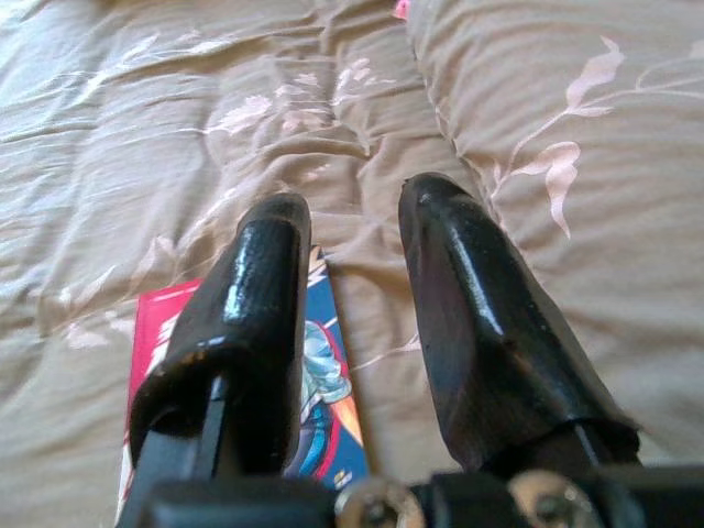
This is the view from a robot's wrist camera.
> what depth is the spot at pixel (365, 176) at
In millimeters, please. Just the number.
390
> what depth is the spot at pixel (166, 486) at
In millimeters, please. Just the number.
55
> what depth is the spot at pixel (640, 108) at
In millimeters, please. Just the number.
235
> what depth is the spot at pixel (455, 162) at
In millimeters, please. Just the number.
374
